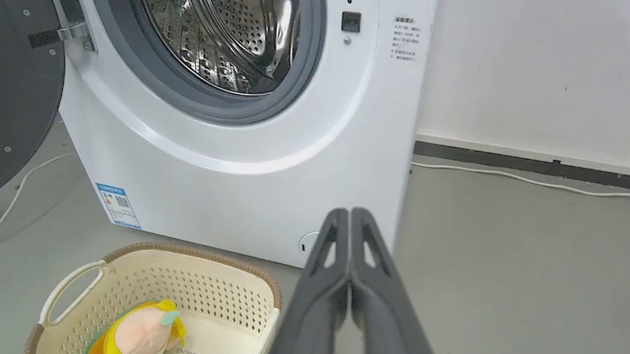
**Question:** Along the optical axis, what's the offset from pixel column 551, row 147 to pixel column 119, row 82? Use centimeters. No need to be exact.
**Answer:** -34 cm

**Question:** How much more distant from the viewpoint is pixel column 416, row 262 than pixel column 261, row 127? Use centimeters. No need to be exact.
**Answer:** 19 cm

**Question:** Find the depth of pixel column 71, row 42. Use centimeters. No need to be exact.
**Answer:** 58 cm

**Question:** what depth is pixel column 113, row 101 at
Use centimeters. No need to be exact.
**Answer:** 63 cm

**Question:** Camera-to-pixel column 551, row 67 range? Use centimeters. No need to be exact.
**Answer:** 84 cm

